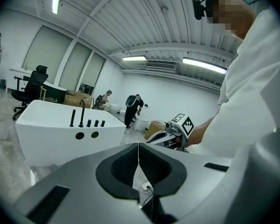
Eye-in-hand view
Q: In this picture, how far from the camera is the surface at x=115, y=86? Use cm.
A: Somewhere near 427.8 cm.
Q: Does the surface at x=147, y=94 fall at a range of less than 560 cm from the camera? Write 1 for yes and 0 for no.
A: 1
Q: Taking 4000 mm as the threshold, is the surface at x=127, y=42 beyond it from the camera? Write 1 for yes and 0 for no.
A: 0
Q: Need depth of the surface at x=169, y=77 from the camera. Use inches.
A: About 119.6 in.
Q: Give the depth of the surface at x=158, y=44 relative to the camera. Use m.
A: 1.647 m, roughly.
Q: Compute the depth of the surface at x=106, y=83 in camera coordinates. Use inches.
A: Its depth is about 147.2 in.
